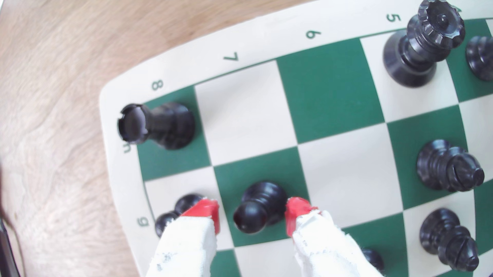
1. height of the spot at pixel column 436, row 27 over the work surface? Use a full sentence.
Relative to the work surface, the height of the spot at pixel column 436, row 27 is 0.052m.
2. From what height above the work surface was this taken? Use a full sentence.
The lens's height over the work surface is 0.129m.
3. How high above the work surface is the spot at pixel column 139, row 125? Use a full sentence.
Measured up from the work surface, the spot at pixel column 139, row 125 is at 0.034m.
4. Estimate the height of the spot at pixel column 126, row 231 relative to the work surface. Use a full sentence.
Relative to the work surface, the height of the spot at pixel column 126, row 231 is 0.000m.
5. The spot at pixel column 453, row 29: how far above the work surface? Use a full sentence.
Relative to the work surface, the height of the spot at pixel column 453, row 29 is 0.052m.
